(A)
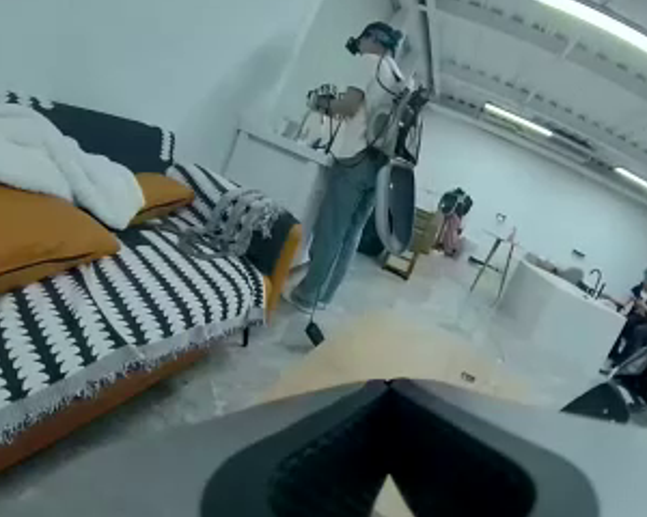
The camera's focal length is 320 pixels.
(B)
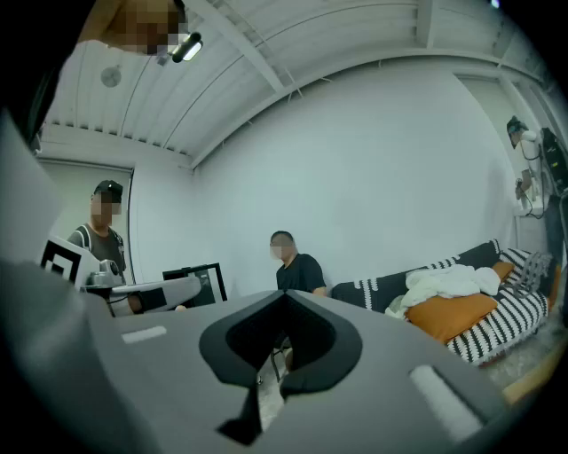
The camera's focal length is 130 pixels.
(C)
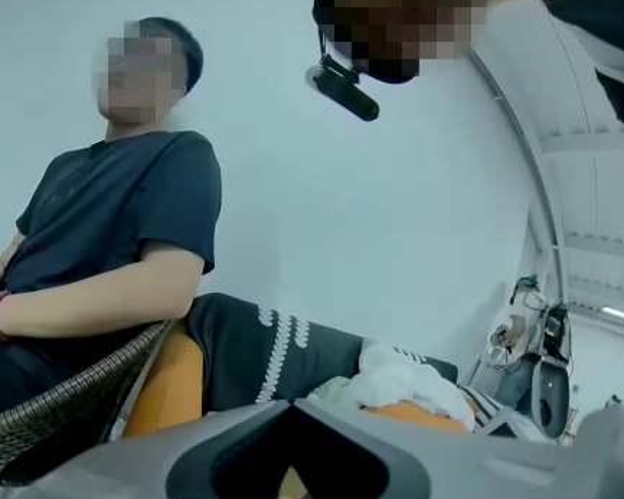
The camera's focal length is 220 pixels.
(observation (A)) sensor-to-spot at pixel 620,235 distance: 3.40 metres
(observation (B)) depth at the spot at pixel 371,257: 0.93 metres
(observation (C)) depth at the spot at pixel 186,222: 0.28 metres
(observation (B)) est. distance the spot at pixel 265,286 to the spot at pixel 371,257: 1.07 metres
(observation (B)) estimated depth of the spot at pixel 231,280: 1.65 metres
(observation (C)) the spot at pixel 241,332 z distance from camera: 0.53 metres
